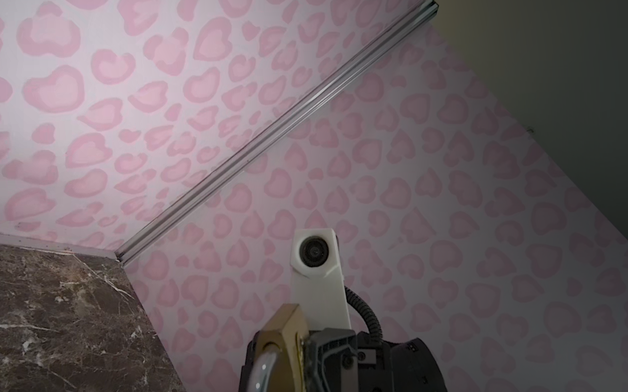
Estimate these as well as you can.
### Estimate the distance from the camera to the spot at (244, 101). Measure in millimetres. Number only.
714

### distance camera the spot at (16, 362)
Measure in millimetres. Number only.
403

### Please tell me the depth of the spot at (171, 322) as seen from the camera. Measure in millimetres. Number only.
783

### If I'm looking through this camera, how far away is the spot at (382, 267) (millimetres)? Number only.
765

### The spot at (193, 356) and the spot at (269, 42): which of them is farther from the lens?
spot at (193, 356)

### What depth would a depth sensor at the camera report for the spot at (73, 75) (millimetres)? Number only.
447

